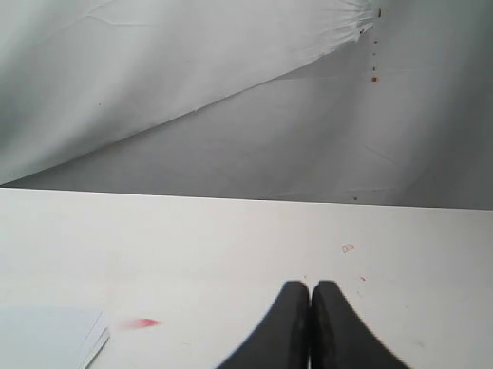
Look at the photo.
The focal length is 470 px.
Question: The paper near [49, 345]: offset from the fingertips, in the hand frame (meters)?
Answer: left: 0.211 m, then down: 0.172 m, then forward: 0.233 m

